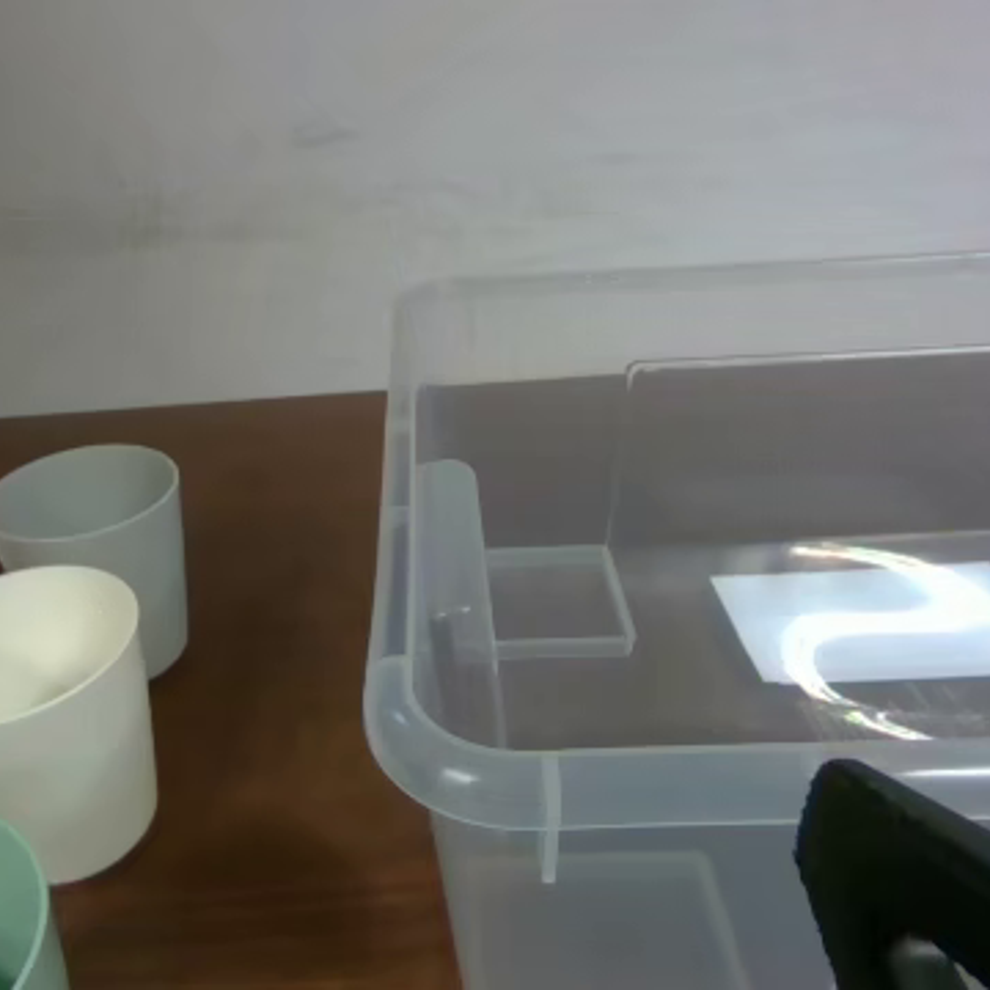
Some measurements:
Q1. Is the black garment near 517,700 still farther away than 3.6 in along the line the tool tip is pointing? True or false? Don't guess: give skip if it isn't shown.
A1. skip

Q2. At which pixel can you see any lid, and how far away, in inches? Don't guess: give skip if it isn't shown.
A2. skip

